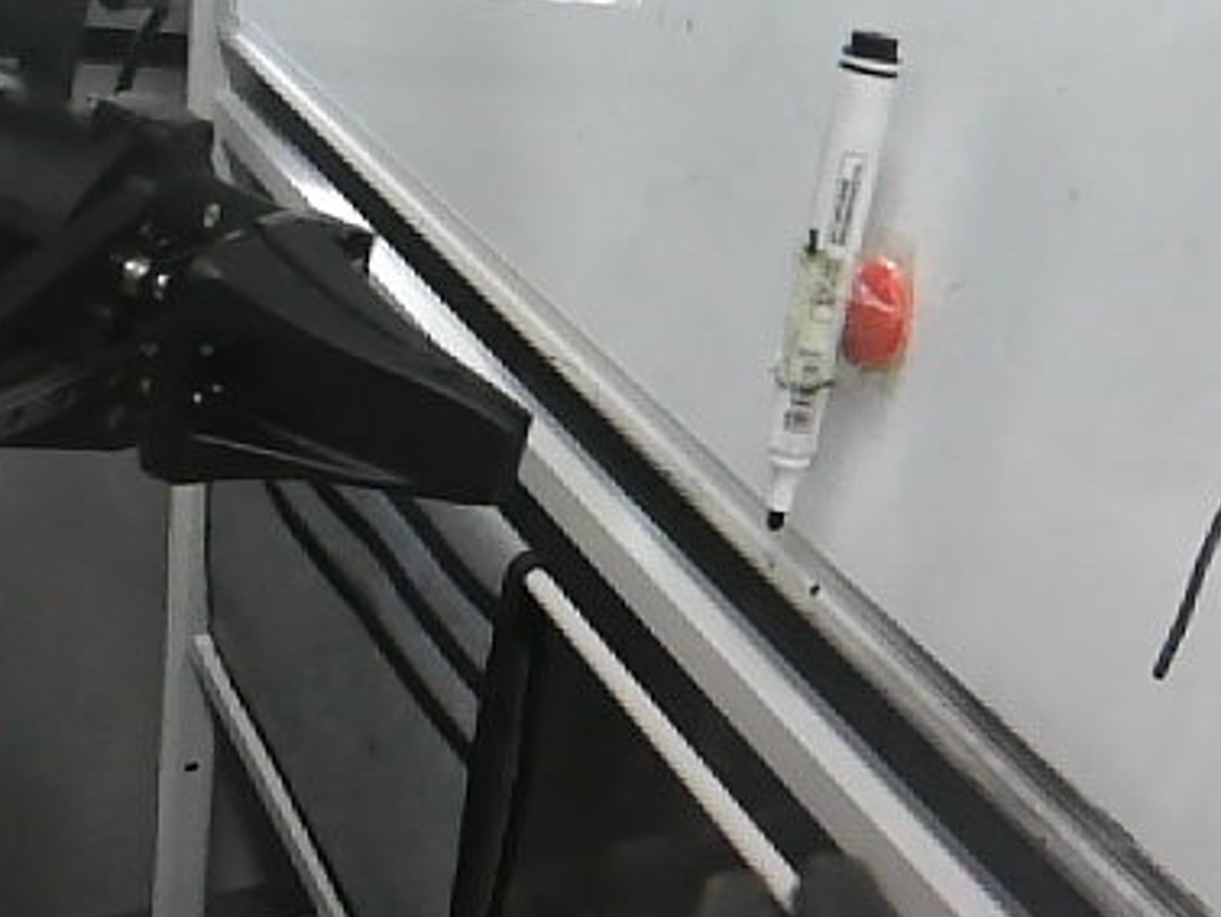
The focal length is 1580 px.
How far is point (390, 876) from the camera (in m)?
0.804
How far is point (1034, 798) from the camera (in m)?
0.392
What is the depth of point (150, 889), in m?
1.269
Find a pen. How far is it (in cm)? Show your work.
Pixel: (859, 121)
Edge pixels: (772, 529), (876, 35)
Size in pixels = sqrt((876 - 772)**2 + (529 - 35)**2) = 505 px
Physical size ~ 14.5 cm
Distance = focal length * physical size / size in pixels = 1580 * 14.5 / 505 = 45.4 cm
